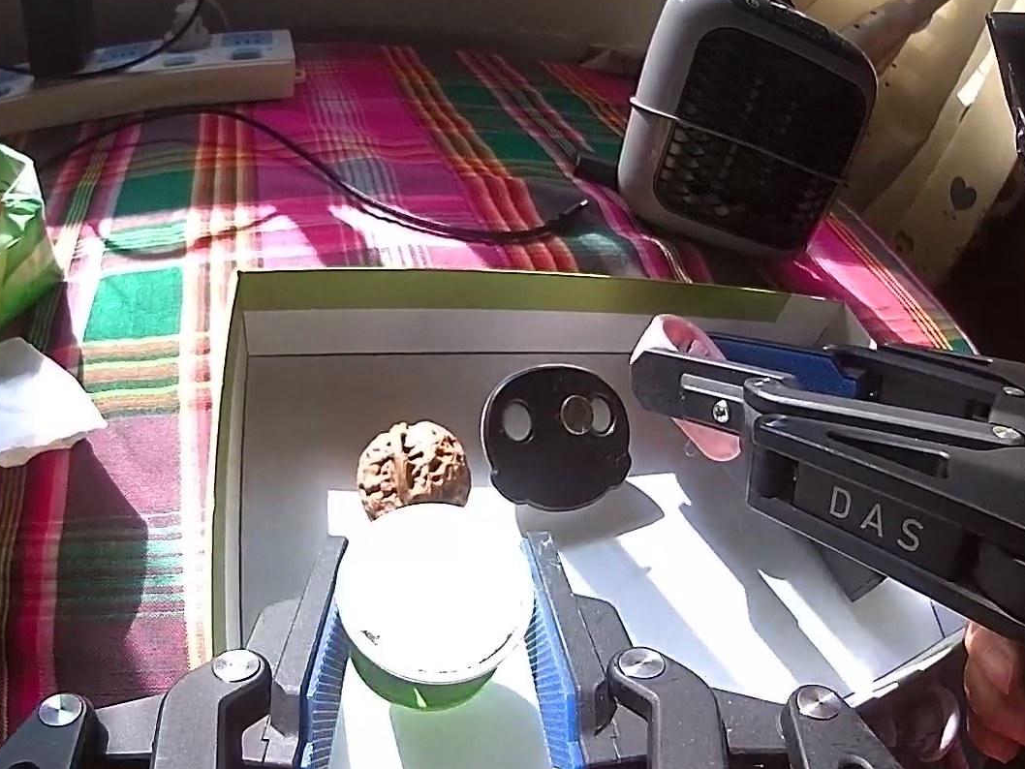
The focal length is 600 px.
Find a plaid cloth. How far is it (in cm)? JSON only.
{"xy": [87, 585], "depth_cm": 13.1}
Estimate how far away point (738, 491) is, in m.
0.18
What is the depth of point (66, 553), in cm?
13.5
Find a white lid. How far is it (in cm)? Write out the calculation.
Location: (432, 580)
Edge pixels: (335, 594), (532, 594)
Apparent size = 532 - 335 = 197 px
Actual size ~ 3.4 cm
Depth = focal length * actual size / apparent size = 600 * 3.4 / 197 = 10.4 cm
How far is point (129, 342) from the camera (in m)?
0.18
